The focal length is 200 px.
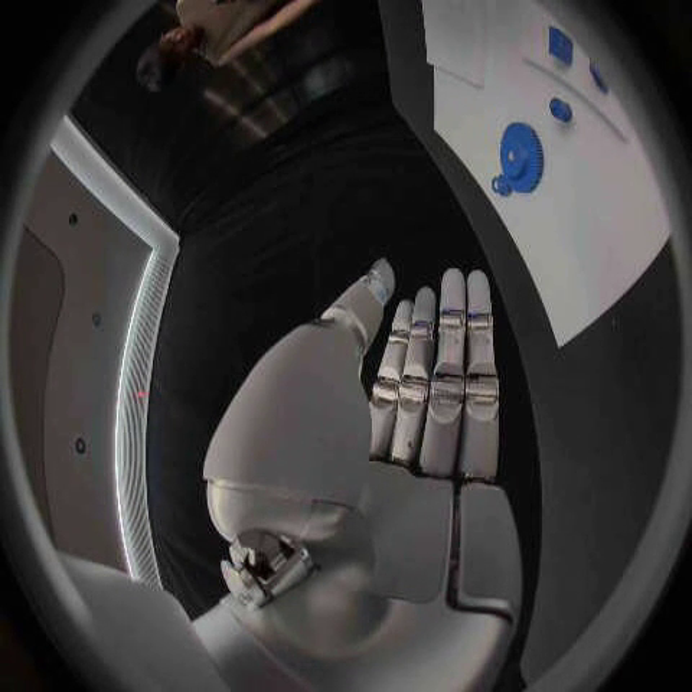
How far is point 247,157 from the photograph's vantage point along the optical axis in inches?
34.38

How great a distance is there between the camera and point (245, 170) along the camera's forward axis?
92.0cm

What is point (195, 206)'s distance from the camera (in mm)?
958

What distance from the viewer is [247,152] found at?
0.850 m

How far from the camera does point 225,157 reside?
0.830m

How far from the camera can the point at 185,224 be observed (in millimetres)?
1005
